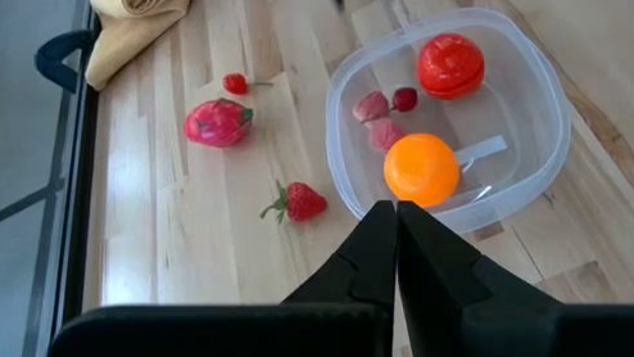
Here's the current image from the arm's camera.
Prompt: Of the two sideways gaps around the orange ball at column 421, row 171, is the gap to the left border the smaller one?
Response: no

Prompt: Which side of the orange ball needs a block so the strawberry at column 302, row 203 can't slide sideways into it, left or right, from the camera's view?
Response: left

Prompt: Measuring distance in pixels from the image's bottom edge, which of the red tomato at column 451, row 57 or the orange ball is farther?
Response: the red tomato

Prompt: Which direction, right or left, in the image should the strawberry at column 302, row 203 be carried to place it onto the red tomato at column 451, row 57?
Response: right

Prompt: Reading the photo right to left like a line of Arabic text, do you come to the red tomato at column 451, row 57 before or after the photo's centre?
Response: before

